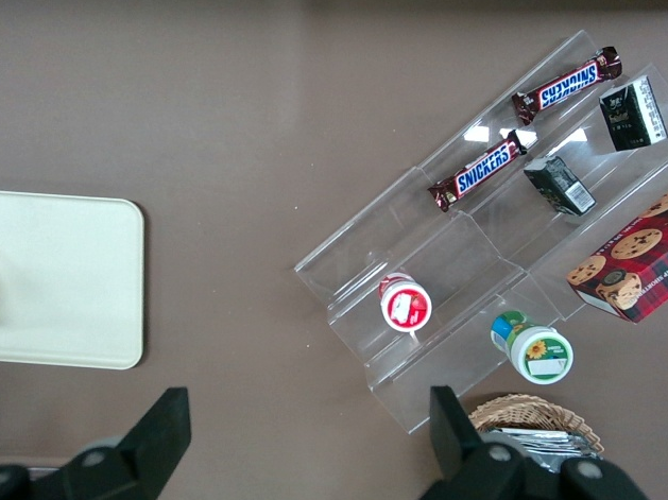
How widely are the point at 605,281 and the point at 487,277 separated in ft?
0.602

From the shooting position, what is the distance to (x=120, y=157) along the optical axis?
59.7 cm

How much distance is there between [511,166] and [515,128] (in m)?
0.050

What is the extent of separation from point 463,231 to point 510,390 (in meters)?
0.241

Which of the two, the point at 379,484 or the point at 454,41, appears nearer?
the point at 454,41

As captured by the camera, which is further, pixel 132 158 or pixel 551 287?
pixel 132 158

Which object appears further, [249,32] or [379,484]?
[379,484]

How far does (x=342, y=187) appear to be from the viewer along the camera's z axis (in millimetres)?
591

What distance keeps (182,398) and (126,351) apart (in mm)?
569

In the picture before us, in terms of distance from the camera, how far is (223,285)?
0.613 metres

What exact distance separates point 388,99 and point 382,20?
3.98 inches

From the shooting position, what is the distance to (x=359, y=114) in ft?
1.893

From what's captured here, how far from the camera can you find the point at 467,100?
1.872 feet

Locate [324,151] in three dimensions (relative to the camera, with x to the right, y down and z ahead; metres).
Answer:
(-0.013, -0.138, 0.585)

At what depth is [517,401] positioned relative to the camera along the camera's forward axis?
23.22 inches

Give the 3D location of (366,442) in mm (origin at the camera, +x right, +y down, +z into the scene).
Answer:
(49, 289, 637)

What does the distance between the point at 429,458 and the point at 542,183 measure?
446 millimetres

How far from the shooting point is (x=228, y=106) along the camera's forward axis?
0.582 metres

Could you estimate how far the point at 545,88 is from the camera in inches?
20.24

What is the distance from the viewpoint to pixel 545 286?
0.538 meters

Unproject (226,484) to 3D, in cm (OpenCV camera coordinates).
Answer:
(-16.5, 36.2, 65.9)
